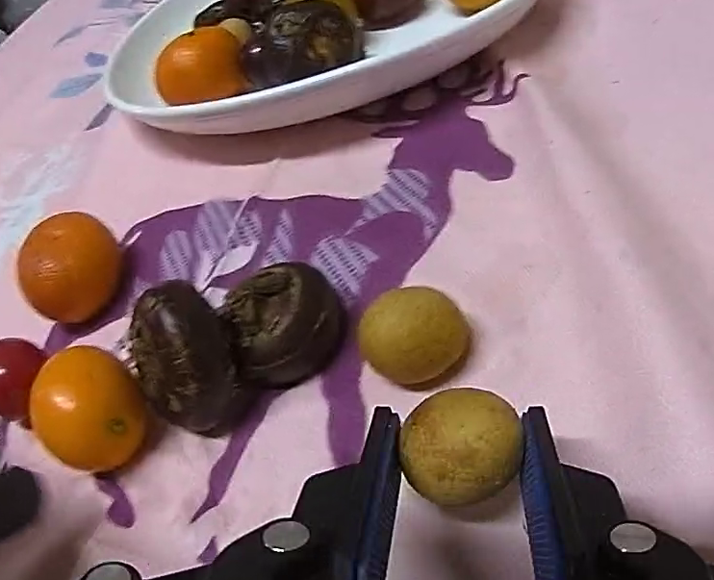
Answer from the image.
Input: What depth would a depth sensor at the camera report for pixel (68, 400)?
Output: 15.2 centimetres.
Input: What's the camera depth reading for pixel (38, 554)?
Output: 15.8 centimetres.
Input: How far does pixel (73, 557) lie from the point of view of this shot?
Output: 15.4 centimetres.
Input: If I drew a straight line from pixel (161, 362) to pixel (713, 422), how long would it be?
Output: 13.8 centimetres.
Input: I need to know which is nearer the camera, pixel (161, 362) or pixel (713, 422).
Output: Pixel (713, 422).
